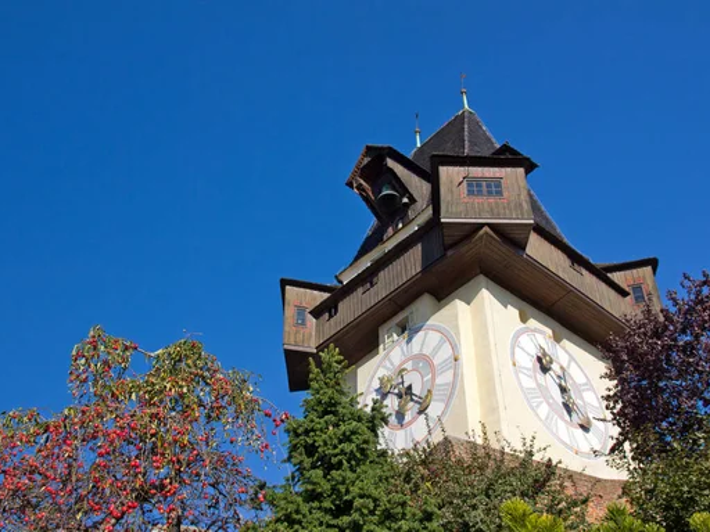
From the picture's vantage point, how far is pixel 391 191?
21.6 meters

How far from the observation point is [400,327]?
19177 millimetres

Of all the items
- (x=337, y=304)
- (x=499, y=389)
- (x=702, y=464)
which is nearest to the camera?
(x=702, y=464)

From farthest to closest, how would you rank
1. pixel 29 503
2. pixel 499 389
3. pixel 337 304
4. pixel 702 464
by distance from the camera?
pixel 337 304 > pixel 499 389 > pixel 702 464 > pixel 29 503

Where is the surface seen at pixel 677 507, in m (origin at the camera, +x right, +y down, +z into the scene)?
(3.43, 2.57, 10.29)

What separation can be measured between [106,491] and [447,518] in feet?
13.8

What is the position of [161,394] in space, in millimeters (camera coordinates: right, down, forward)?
(-1979, 1312, 9864)

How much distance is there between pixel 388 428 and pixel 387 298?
8.57 feet

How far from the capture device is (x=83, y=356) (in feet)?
33.1

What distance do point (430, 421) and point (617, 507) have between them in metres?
9.32

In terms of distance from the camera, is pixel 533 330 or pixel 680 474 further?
pixel 533 330

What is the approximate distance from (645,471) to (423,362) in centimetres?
719

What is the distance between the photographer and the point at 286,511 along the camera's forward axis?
33.6 feet

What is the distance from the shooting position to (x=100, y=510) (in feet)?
29.1

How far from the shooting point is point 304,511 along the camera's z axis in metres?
10.3

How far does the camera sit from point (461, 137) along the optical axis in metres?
22.6

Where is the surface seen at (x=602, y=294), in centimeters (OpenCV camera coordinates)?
(502, 58, 1961)

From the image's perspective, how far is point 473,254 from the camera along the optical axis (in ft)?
58.7

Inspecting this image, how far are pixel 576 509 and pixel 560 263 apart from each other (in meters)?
6.94

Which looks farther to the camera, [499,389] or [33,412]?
[499,389]

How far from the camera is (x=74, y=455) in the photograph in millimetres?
9180

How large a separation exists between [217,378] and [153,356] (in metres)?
0.74
